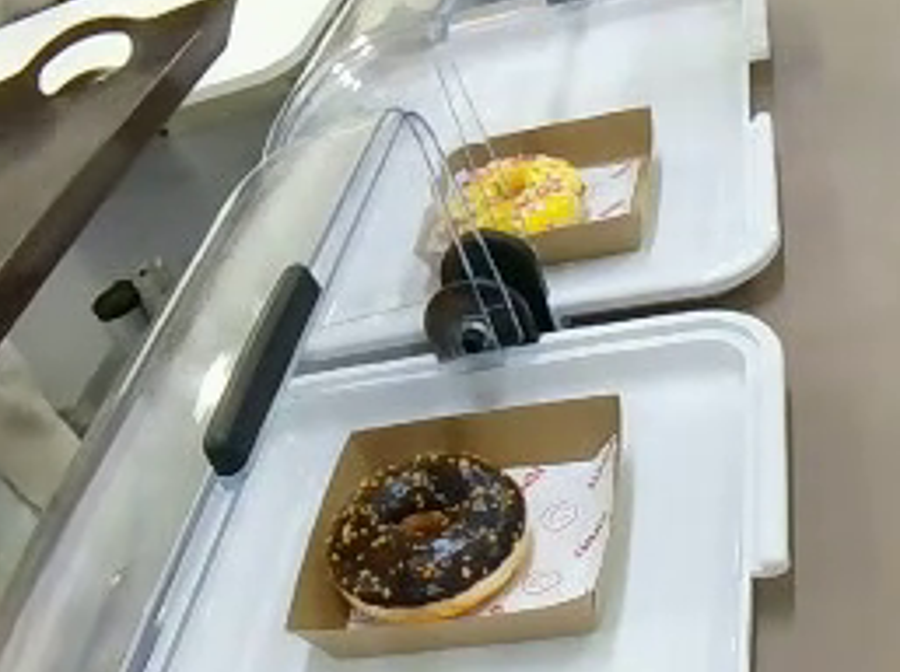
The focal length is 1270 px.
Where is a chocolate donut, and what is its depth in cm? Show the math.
Position in the image: (432, 533)
Opposite edges: (326, 544), (525, 530)
Span in the image = √((525 − 326)² + (544 − 530)²) = 199 px
Actual span ≈ 9.1 cm
Distance from the camera = focal length × actual span / span in the image = 1270 × 9.1 / 199 = 58.1 cm
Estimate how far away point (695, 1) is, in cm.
96.2
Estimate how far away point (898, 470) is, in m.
0.56
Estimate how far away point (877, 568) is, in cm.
52.0
